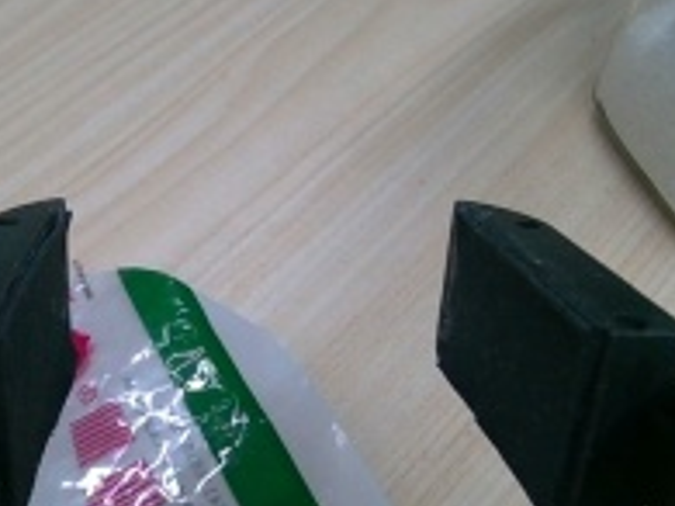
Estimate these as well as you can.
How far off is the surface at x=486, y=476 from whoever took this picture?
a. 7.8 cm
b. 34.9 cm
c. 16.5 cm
c
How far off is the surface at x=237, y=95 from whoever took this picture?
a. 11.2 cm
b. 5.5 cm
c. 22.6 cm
c
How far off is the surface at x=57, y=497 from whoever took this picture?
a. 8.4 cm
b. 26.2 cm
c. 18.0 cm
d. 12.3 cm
d
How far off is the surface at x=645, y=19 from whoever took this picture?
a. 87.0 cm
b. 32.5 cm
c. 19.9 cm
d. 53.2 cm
c
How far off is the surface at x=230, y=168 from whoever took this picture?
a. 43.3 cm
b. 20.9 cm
b
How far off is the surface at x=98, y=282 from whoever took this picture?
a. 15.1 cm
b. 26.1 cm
a
